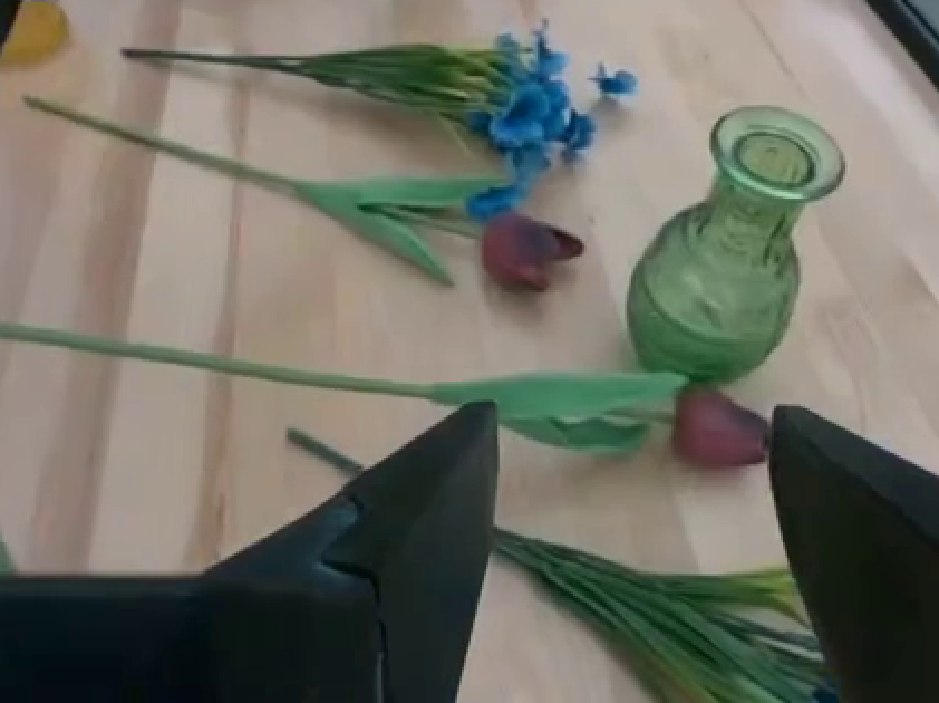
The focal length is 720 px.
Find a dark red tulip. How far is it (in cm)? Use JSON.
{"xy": [714, 429], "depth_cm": 30.7}
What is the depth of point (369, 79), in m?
0.441
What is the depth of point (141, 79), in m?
0.439
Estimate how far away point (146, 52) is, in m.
0.451
